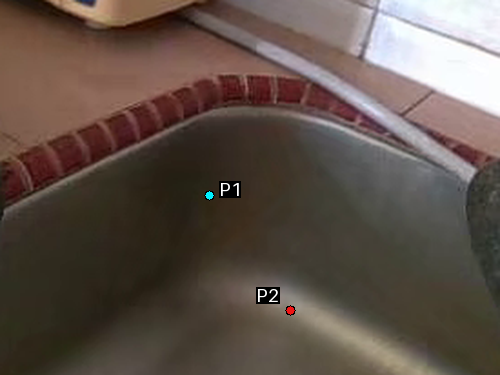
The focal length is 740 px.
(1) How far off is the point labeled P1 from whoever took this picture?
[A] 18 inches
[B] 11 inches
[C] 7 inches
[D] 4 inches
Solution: A
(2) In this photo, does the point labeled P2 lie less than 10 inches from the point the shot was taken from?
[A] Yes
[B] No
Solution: B
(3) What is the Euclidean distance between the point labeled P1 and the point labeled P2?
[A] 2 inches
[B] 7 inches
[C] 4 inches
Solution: C
